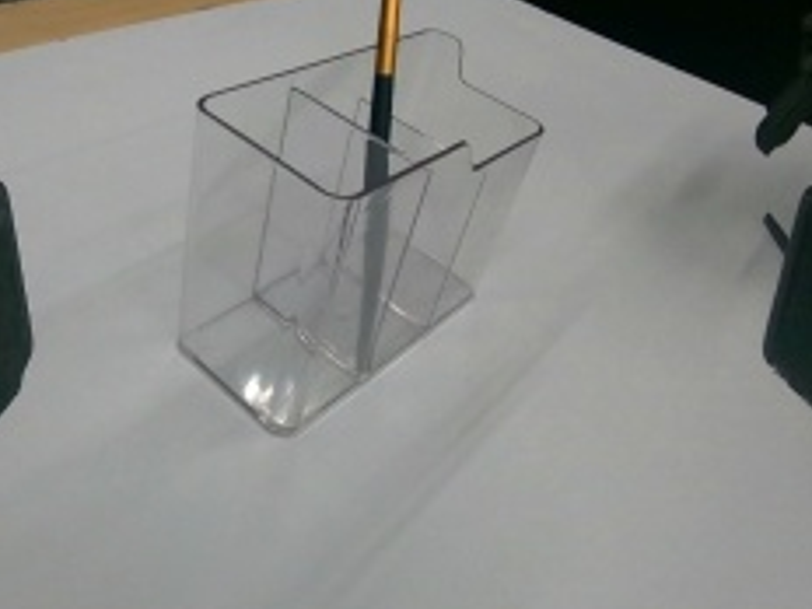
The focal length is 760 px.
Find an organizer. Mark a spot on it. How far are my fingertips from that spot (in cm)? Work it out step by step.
Where the fingertips would meet: at (377, 208), depth ≈ 10.8 cm
Organizer: at (344, 222), depth ≈ 20.4 cm
Forward = object depth - fingertip depth = 20.4 - 10.8 = 9.6 cm
Right of the fingertips ≈ -0.4 cm
Down from the fingertips ≈ -0.1 cm
Total distance = √(forward² + right² + down²) = √(9.6² + (-0.4)² + (-0.1)²) = 9.6 cm
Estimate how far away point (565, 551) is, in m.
0.246
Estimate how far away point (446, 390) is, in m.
0.293
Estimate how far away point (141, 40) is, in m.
0.478
